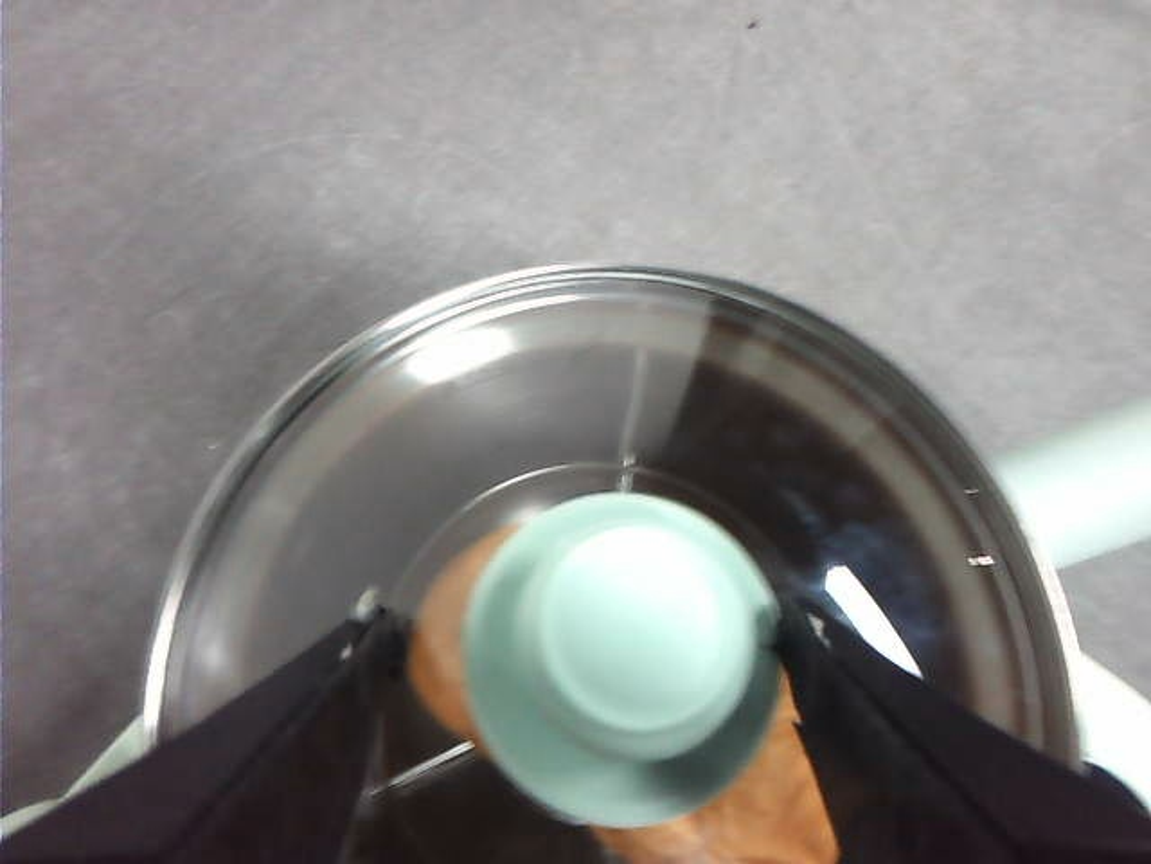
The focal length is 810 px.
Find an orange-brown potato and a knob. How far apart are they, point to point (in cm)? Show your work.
Orange-brown potato: pixel (441, 621), depth ≈ 16.7 cm
Knob: pixel (621, 630), depth ≈ 10.7 cm
Gap in the image plane ≈ 3.7 cm
Depth gap = 16.7 - 10.7 = 6.0 cm
Total distance = √(gap in the image plane² + depth gap²) = √(3.7² + 6.0²) = 7.0 cm
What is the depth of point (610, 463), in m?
0.196
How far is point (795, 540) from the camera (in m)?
0.181
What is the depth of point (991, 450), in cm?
31.4
